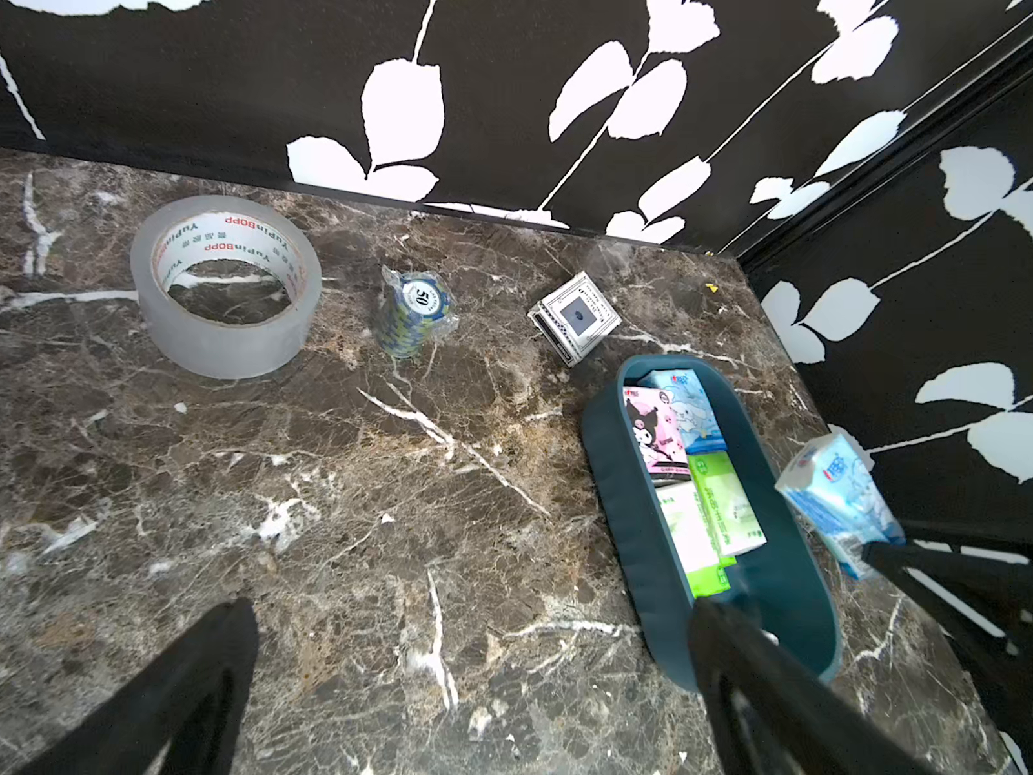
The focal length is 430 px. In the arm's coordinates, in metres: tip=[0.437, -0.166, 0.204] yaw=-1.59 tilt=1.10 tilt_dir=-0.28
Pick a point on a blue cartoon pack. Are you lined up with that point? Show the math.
Blue cartoon pack: at (837, 496)
Where the gripper would land, going straight down: (325, 651)
Error right in the picture ≈ 0.272 m
Error up in the picture ≈ 0.076 m
Picture right, in the arm's axes = (cos(yaw), sin(yaw)) = (cos(-1.59), sin(-1.59)) = (-0.019, -1.000)
Picture up, in the arm's axes = (-sin(yaw), cos(yaw)) = (1.000, -0.019)
Move = error right · picture right + error up · picture up = 0.272 · (-0.019, -1.000) + 0.076 · (1.000, -0.019) = (0.071, -0.273) m
New position = tip + move = (0.437, -0.166) + (0.071, -0.273) = (0.508, -0.439) m
Length of the move = √(0.071² + (-0.273)²) = 0.282 m
Lined up (within 0.02 m)? 0.282 ≥ 0.02, so no
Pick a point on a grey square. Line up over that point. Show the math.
Grey square: at (576, 316)
Where the gripper would land, going straight down: (325, 651)
Error right in the picture ≈ 0.184 m
Error up in the picture ≈ 0.265 m
Picture right, in the arm's axes = (cos(yaw), sin(yaw)) = (cos(-1.59), sin(-1.59)) = (-0.019, -1.000)
Picture up, in the arm's axes = (-sin(yaw), cos(yaw)) = (1.000, -0.019)
Move = error right · picture right + error up · picture up = 0.184 · (-0.019, -1.000) + 0.265 · (1.000, -0.019) = (0.262, -0.189) m
New position = tip + move = (0.437, -0.166) + (0.262, -0.189) = (0.699, -0.355) m
Length of the move = √(0.262² + (-0.189)²) = 0.323 m
Already lined up (within 0.02 m)? 0.323 ≥ 0.02, so no
